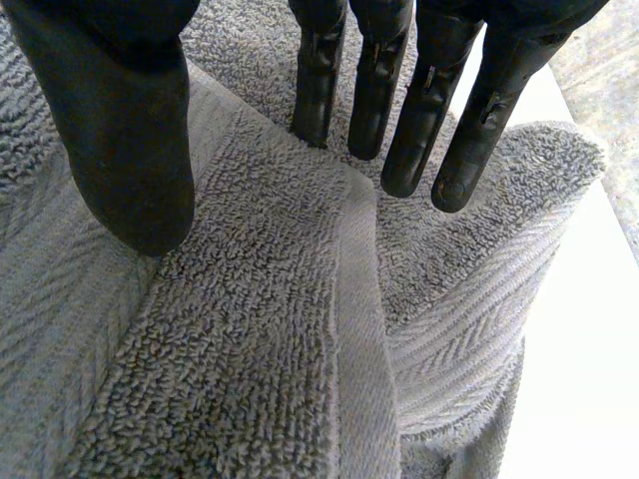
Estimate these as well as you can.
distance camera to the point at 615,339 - 33 centimetres
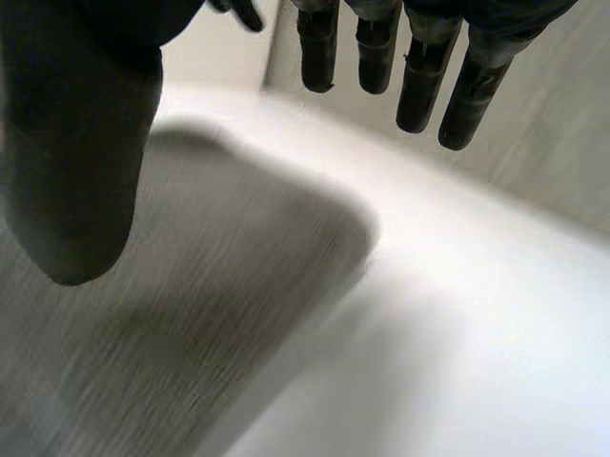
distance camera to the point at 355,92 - 74 centimetres
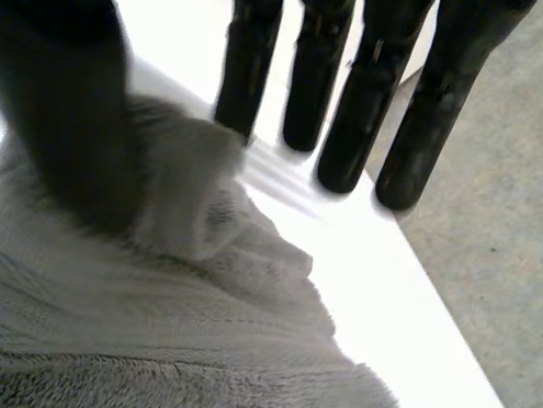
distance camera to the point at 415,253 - 70 centimetres
